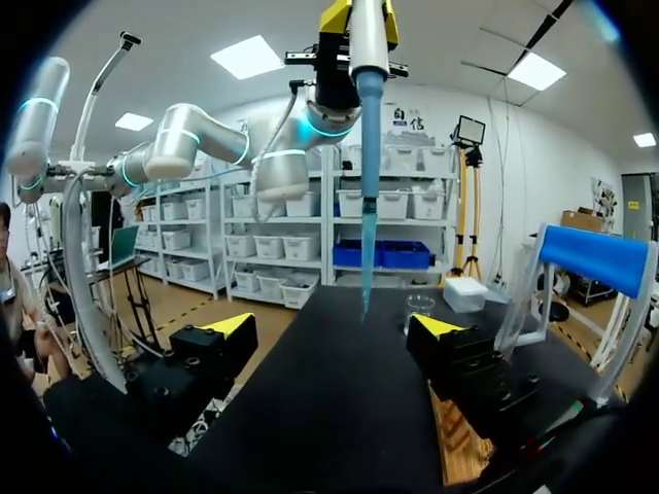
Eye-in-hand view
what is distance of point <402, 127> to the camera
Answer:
It's 215.0 cm away.
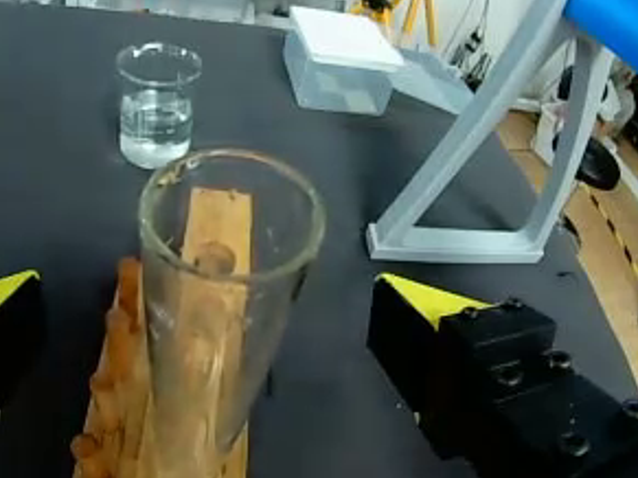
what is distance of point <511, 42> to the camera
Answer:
It's 24.4 cm away.
